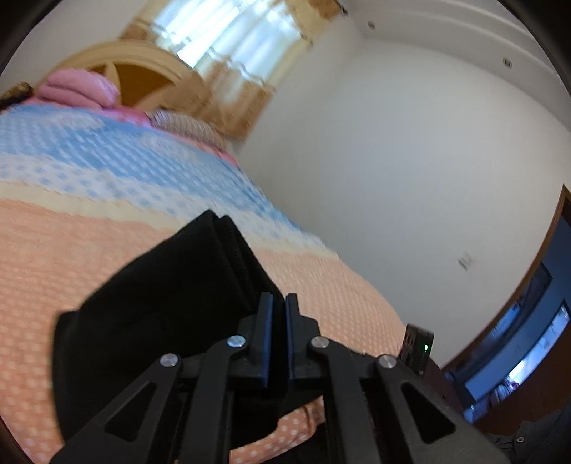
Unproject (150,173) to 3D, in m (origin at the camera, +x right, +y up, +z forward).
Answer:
(-0.403, 0.222, 0.573)

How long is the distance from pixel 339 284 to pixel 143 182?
2.121ft

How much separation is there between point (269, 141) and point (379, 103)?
1.156 meters

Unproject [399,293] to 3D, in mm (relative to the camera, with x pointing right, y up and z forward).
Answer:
(847, -341, 1328)

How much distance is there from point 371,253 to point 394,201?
0.409m

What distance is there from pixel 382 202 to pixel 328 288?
43.84 inches

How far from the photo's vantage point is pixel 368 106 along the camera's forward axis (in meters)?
1.440

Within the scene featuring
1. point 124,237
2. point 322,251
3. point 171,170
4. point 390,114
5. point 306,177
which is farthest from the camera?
point 306,177

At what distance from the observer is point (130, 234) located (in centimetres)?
33.9

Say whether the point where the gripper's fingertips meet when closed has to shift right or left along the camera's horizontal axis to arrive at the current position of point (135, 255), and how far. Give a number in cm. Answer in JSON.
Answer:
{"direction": "left", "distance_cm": 24.0}

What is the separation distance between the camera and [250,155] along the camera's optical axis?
2.063 metres

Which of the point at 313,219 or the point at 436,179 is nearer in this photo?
the point at 436,179

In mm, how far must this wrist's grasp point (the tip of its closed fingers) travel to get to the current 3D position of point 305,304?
345

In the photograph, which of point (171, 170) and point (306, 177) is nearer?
point (171, 170)

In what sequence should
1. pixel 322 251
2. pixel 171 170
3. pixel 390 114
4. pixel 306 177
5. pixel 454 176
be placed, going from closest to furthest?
pixel 171 170 < pixel 322 251 < pixel 454 176 < pixel 390 114 < pixel 306 177

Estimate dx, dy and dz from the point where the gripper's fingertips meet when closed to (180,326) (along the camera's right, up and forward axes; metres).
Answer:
(-0.067, -0.022, 0.001)

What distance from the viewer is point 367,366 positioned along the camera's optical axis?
0.066 m

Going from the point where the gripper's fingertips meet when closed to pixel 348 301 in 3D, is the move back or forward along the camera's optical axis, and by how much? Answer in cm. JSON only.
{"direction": "forward", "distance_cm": 42.4}

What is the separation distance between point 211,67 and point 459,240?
219.0cm

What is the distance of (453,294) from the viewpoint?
3.567 feet

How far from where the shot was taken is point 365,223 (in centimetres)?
148.9

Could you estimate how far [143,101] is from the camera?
1.150 meters

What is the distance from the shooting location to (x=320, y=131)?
173.3cm

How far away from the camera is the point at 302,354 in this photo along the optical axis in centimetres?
7.4

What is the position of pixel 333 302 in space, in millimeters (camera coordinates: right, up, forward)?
(137, -144, 517)

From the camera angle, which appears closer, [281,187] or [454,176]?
[454,176]

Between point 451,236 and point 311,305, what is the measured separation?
127.0 cm
